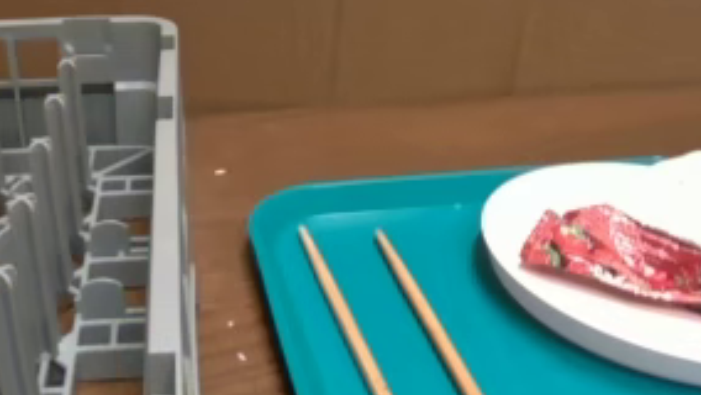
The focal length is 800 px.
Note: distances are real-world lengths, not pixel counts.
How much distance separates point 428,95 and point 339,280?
10.81 inches

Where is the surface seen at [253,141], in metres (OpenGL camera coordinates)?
(-0.071, 0.039, -0.571)

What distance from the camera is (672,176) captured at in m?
0.489

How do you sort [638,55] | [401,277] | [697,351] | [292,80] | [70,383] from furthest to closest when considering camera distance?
[638,55], [292,80], [401,277], [697,351], [70,383]

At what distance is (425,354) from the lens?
0.374 m

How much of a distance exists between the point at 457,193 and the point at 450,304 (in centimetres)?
10.6

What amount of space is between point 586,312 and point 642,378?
0.040m

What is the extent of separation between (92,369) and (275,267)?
116 millimetres

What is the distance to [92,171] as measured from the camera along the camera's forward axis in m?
0.491

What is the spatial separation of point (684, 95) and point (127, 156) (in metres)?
0.446

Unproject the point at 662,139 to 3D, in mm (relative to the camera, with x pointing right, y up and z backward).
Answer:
(212, 39, -610)

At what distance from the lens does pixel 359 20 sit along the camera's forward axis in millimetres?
610

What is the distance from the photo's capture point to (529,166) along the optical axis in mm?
517

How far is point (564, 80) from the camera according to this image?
68.2 cm

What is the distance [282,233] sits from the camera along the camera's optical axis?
45.3cm

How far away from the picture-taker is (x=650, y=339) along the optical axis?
38.9 centimetres

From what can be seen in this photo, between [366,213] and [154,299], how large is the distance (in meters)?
0.260

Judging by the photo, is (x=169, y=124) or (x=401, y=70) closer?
(x=169, y=124)

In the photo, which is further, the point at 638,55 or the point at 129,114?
the point at 638,55

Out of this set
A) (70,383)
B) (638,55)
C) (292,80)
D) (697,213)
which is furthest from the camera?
(638,55)

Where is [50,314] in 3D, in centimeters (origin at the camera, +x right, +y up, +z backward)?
(-12.5, -4.9, -31.9)

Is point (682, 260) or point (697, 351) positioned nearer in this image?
point (697, 351)

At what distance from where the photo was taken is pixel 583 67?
68.1 centimetres
